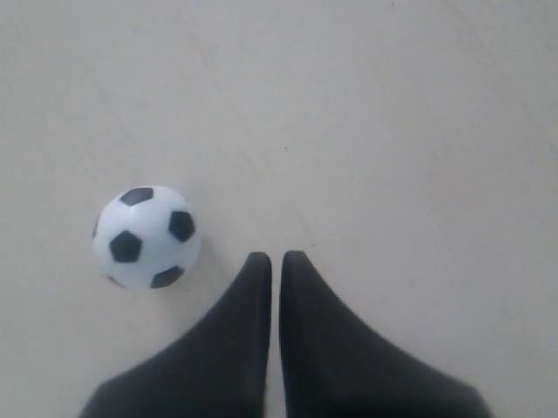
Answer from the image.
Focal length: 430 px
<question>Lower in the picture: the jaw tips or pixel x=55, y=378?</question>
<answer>pixel x=55, y=378</answer>
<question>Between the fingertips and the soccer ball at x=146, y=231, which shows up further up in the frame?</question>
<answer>the soccer ball at x=146, y=231</answer>
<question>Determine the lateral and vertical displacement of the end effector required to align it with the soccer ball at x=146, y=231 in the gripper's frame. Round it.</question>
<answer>4 centimeters left and 1 centimeter up</answer>
